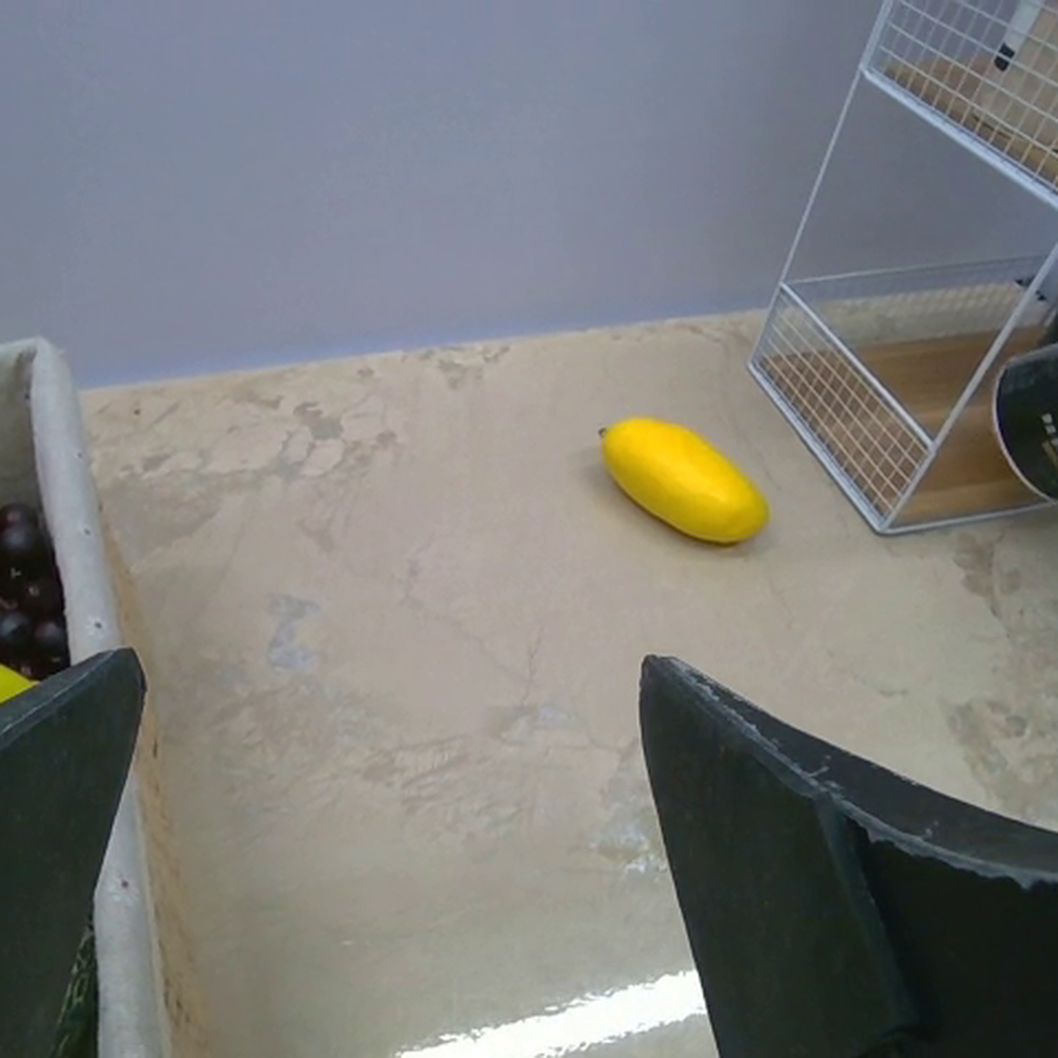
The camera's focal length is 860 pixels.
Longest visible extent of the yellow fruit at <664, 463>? About 0.116 meters.
